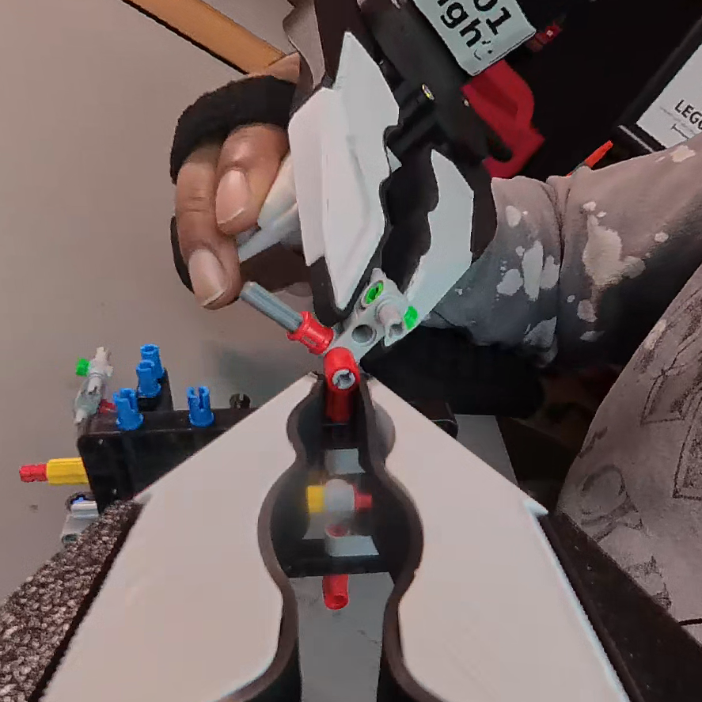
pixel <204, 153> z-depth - 20.9 centimeters.
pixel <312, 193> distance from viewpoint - 16.1 centimeters.
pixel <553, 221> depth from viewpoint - 44.9 centimeters.
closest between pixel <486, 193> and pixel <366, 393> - Pixel <366, 393>.
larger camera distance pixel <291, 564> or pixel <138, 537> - Pixel <291, 564>.
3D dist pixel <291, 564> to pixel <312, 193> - 8.8 centimeters.
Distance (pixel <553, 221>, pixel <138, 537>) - 41.3 centimeters.
